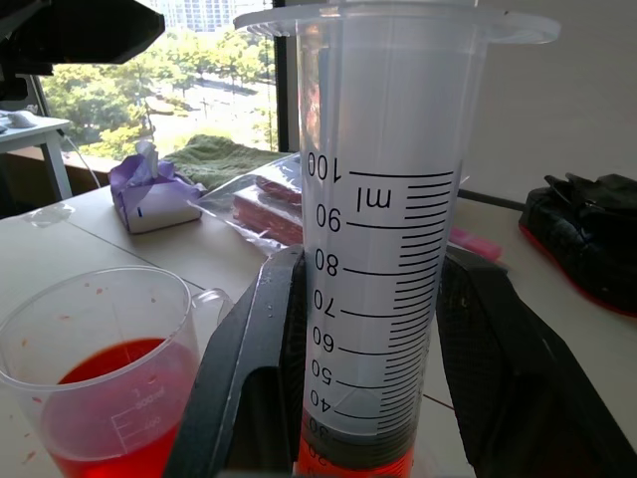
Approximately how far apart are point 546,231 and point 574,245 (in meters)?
0.05

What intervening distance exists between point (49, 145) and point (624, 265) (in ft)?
3.94

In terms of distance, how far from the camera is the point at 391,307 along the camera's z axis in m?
0.08

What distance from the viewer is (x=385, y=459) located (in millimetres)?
97

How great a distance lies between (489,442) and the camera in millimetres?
66

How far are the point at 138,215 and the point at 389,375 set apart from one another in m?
0.46

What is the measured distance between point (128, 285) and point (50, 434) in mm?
84

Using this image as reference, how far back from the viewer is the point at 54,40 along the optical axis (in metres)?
0.15

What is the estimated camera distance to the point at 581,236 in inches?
15.08

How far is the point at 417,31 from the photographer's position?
64 millimetres

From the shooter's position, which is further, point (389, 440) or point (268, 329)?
point (389, 440)

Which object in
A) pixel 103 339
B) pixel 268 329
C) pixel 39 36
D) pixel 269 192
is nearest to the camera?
pixel 268 329

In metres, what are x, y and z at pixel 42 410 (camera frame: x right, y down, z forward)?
(-0.116, 0.074, 0.168)

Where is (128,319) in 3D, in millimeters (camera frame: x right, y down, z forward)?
(-113, 49, 243)

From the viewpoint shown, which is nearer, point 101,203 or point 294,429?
point 294,429

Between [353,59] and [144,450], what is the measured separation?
0.694ft

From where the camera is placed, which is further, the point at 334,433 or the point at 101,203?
the point at 101,203

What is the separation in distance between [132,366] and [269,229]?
0.28 meters

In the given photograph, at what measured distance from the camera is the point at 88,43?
0.499 ft

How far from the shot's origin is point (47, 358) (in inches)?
8.56

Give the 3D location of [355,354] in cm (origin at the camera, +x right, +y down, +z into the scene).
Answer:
(1.0, 2.5, 8.7)

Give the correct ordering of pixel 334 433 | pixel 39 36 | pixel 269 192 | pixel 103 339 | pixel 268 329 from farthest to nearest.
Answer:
pixel 269 192
pixel 103 339
pixel 39 36
pixel 334 433
pixel 268 329

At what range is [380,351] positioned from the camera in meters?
0.09
